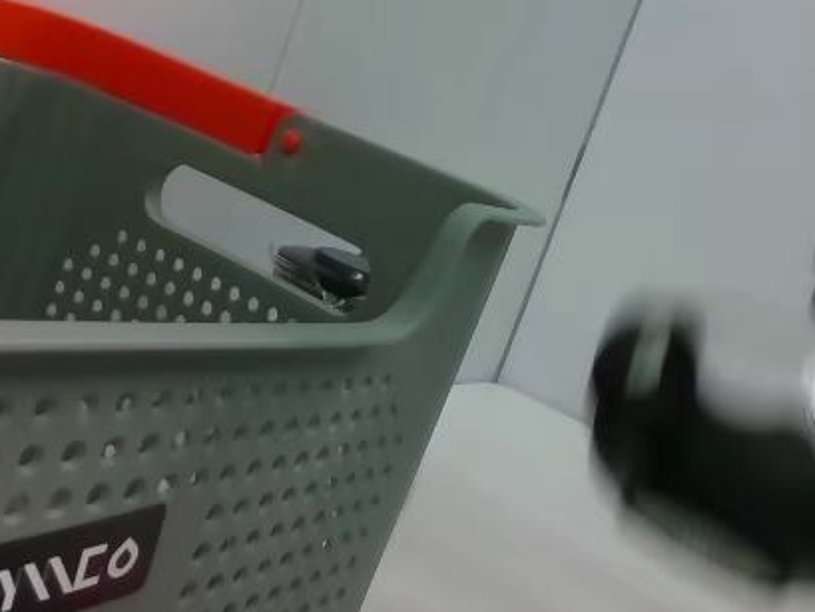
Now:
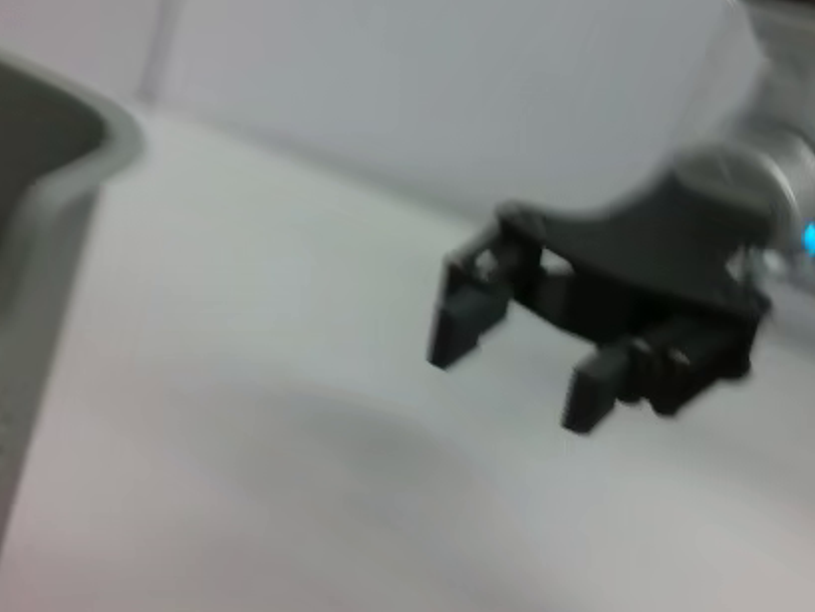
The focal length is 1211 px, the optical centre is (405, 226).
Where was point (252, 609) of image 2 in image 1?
out of view
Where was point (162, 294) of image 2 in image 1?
[506, 510]
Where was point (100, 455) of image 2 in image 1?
out of view
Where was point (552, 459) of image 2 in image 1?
out of view
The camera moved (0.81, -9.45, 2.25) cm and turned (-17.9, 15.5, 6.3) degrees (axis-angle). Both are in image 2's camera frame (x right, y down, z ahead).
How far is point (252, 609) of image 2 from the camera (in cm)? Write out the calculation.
Same point in image 1: out of view, so can't triangulate
Depth ≈ 47.3 cm
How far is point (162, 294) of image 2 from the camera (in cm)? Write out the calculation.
Same point in image 1: (506, 510)
Lens distortion: small
Without the rotation = (506, 510) rotated by (17.9, -15.5, -6.3) degrees = (184, 132)
Disparity in y = 132 - 294 = -162 px
Pixels from centre = 132 - 226 = -94 px
Depth = (focal length · move down - pixels from centre · move ahead) / disparity = (1211 · (-9.45) - (-94) · 2.25) / (-162) = (-11443.95 - (-211.5)) / (-162) = -11232.45 / (-162) = 69.3 cm
